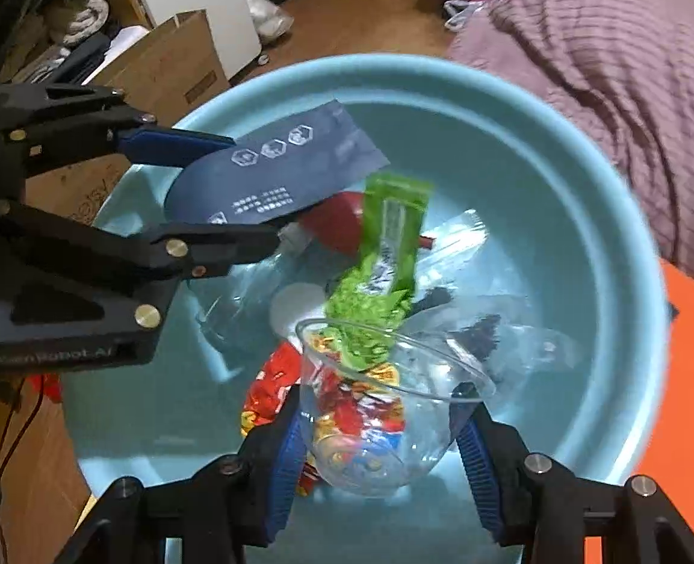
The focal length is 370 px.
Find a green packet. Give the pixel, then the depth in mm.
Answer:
[384, 265], 183 mm

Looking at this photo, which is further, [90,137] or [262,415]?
[262,415]

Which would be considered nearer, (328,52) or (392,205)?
(392,205)

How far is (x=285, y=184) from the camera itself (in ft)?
0.498

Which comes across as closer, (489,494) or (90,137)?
(489,494)

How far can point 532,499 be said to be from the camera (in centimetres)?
6.3

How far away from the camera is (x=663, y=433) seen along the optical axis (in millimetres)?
149

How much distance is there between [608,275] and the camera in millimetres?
122

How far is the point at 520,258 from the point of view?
184 mm

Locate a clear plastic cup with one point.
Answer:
(372, 410)

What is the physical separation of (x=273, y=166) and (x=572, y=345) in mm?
149

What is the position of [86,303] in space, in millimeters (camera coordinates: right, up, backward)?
(-71, -5, -82)

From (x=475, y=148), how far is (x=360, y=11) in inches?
75.79

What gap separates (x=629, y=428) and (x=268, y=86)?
23.8 centimetres

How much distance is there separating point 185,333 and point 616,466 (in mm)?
221

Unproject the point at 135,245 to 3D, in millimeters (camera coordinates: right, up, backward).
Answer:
(-66, 12, -101)

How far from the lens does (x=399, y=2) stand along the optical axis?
5.161ft

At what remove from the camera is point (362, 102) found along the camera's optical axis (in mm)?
202

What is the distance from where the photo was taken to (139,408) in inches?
6.11
